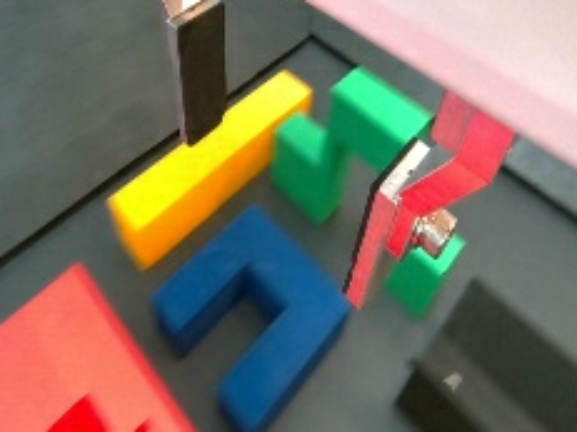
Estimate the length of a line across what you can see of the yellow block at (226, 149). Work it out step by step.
True span ~ 20.4 cm
Edges: (120, 241), (304, 83)
Apparent span = sqrt((304 - 120)**2 + (241 - 83)**2) = 243 px
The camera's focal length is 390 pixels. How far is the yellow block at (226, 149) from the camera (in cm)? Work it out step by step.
Distance from the camera = focal length * true span / apparent span = 390 * 20.4 / 243 = 32.7 cm
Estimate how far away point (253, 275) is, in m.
0.286
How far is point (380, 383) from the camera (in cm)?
27.7
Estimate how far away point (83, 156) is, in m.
0.341
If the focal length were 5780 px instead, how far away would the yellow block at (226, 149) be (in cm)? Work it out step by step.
Distance from the camera = focal length * true span / apparent span = 5780 * 20.4 / 243 = 485.2 cm
